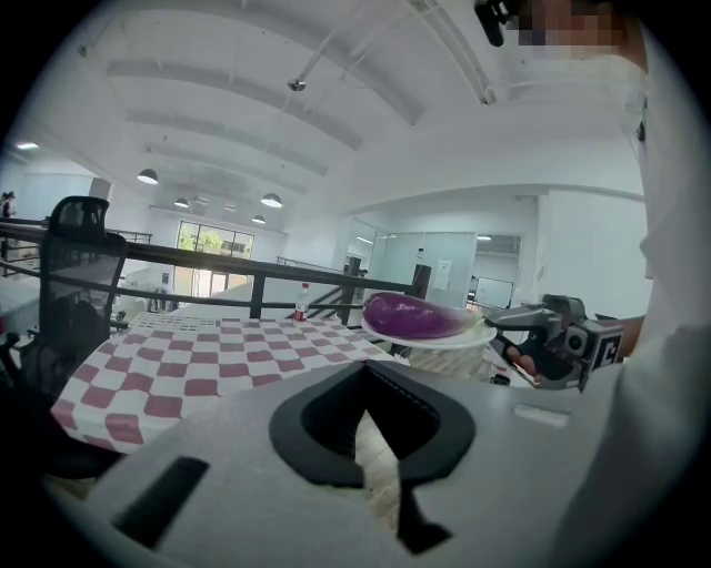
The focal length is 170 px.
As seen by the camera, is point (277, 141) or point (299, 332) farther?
point (277, 141)

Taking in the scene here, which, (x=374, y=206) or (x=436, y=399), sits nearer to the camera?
(x=436, y=399)

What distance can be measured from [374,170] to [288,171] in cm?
270.5

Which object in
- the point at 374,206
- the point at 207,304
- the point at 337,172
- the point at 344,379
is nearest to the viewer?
the point at 344,379

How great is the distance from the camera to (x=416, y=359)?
233.0 cm

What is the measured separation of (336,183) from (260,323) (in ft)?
12.676

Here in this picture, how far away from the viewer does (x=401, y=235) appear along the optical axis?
15.290 ft

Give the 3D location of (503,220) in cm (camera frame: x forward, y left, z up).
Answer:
(268.1, -285.8, 127.7)

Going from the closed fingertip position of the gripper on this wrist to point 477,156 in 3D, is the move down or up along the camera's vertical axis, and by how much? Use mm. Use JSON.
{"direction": "up", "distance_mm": 1572}

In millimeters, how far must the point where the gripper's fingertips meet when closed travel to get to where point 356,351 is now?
658

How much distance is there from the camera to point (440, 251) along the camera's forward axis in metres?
3.797

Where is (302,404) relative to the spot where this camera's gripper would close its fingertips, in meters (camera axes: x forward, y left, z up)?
(-0.051, 0.033, 0.002)

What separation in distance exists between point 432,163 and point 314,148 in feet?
9.238

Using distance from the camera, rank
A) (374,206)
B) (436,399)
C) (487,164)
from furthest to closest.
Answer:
(374,206), (487,164), (436,399)

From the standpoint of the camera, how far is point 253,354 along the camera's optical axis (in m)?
0.501

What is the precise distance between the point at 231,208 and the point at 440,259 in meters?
6.647

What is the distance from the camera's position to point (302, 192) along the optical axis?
4646 millimetres

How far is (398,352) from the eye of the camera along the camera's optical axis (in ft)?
6.464

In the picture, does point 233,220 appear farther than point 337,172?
Yes

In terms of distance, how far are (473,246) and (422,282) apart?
7.343ft

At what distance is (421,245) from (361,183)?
2.198 meters

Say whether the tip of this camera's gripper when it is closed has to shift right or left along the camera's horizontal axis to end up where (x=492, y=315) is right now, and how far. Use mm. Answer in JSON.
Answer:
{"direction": "right", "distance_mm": 162}

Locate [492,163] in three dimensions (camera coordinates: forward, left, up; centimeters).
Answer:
(137.0, -147.8, 136.0)

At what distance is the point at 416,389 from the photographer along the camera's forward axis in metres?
0.070

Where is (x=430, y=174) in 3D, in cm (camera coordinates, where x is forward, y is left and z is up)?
(193.3, -91.5, 145.9)

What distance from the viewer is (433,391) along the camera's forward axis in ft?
0.223

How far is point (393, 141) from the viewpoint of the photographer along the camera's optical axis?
96.17 inches
